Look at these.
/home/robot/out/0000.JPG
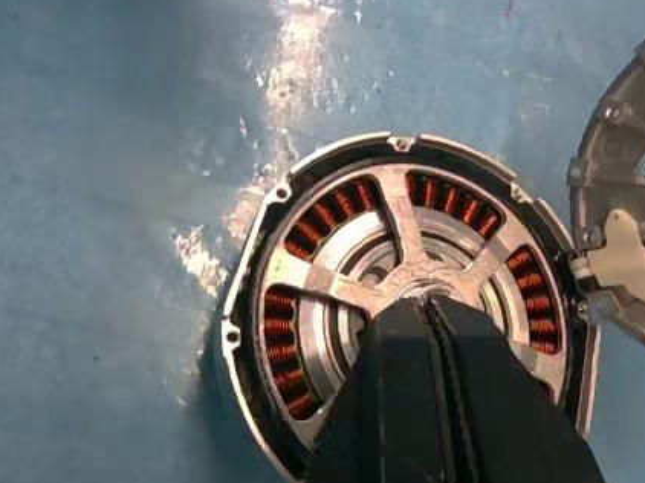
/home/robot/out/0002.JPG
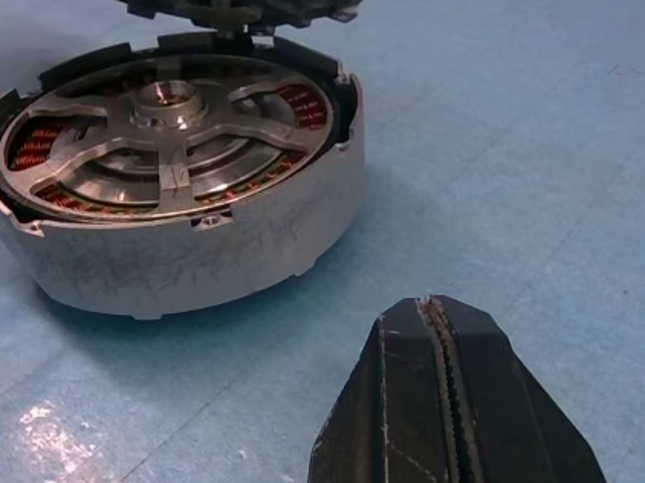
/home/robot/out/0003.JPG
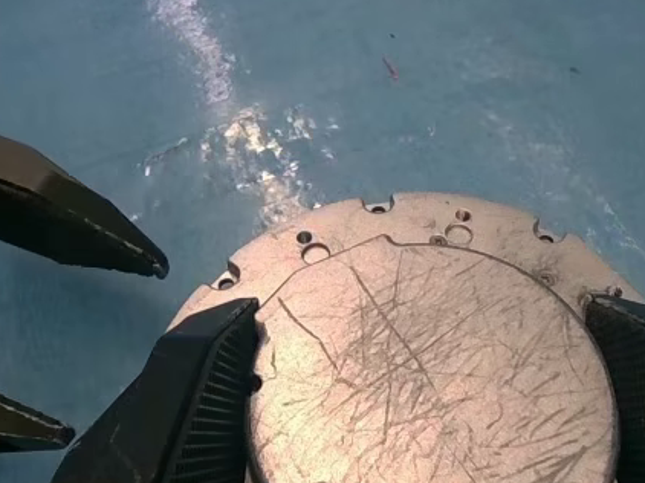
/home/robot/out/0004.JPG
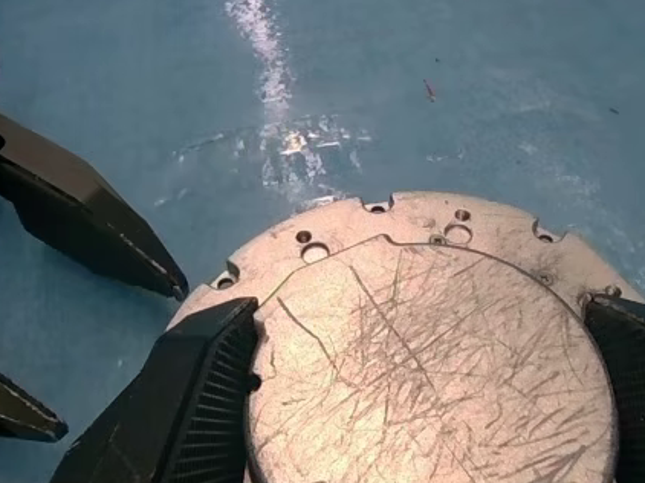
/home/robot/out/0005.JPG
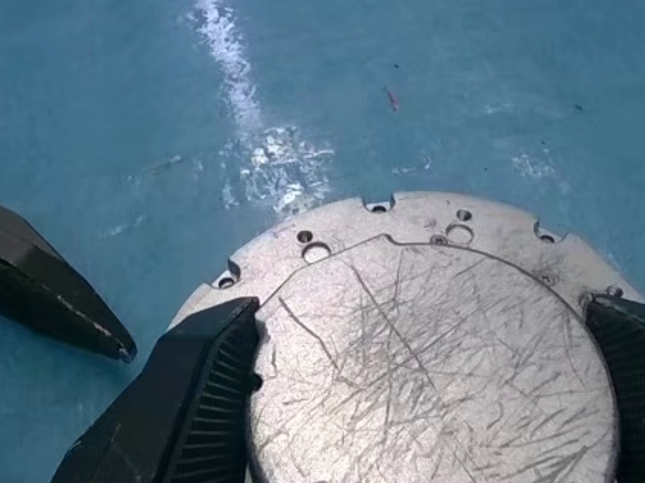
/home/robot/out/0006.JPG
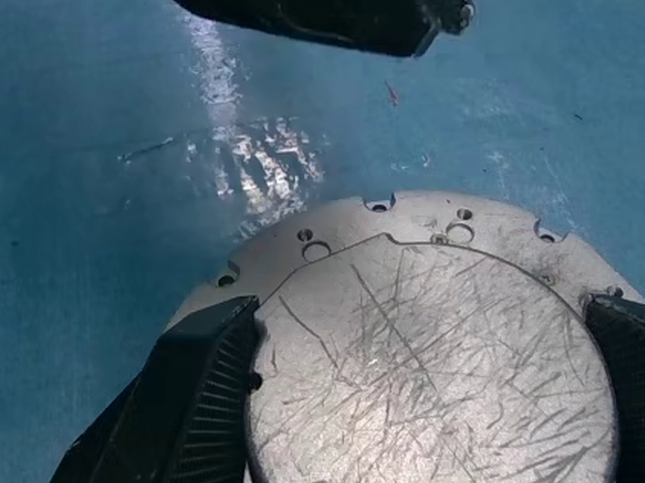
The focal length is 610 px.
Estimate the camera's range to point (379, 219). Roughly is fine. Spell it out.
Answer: Eleven centimetres.
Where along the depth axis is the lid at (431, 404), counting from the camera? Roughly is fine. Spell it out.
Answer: Nine centimetres.
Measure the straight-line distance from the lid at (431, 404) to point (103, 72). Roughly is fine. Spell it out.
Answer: Seventeen centimetres.
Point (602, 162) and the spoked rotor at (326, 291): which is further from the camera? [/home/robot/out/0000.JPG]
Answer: Point (602, 162).
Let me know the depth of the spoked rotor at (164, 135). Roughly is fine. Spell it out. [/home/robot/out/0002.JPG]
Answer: Sixteen centimetres.
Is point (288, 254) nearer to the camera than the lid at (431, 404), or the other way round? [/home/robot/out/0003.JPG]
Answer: The lid at (431, 404).
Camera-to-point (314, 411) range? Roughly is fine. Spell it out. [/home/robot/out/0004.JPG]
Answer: Nine centimetres.
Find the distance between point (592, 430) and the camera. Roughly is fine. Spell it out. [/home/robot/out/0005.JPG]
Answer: Eight centimetres.
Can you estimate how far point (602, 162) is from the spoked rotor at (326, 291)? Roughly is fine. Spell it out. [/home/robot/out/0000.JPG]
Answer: Eight centimetres.
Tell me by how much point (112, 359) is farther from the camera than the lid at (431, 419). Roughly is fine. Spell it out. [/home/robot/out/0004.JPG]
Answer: Seven centimetres.
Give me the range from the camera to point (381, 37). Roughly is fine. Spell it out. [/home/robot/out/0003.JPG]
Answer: Twenty-two centimetres.
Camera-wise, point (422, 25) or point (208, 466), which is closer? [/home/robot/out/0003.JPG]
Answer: Point (208, 466).
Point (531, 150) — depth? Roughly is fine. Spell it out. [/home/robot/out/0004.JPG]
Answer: Nineteen centimetres.
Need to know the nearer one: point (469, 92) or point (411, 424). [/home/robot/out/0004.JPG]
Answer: Point (411, 424).
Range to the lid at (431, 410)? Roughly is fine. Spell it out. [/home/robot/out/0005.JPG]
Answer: Eight centimetres.
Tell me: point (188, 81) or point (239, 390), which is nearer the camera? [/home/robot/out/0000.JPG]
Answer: Point (239, 390).
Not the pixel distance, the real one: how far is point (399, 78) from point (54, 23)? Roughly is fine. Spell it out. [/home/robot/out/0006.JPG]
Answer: Twelve centimetres.
